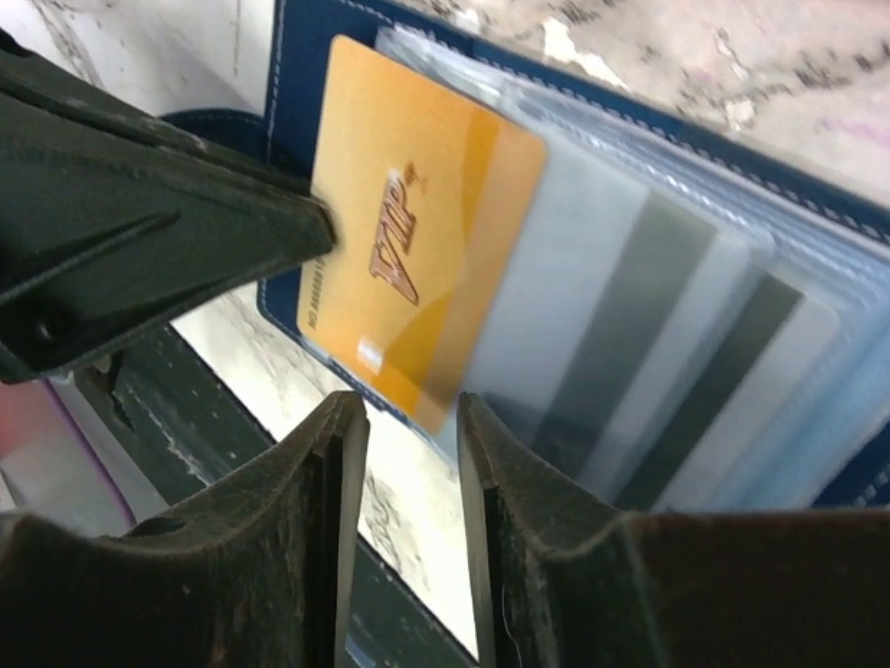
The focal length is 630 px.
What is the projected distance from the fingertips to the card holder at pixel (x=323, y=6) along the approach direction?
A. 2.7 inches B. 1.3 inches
A.
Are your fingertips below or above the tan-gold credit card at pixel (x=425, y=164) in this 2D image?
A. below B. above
A.
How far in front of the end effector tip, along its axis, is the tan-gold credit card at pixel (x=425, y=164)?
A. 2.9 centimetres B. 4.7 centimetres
A.
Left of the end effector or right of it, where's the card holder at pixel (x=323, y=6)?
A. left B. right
A.
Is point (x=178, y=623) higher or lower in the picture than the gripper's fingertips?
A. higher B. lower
B.
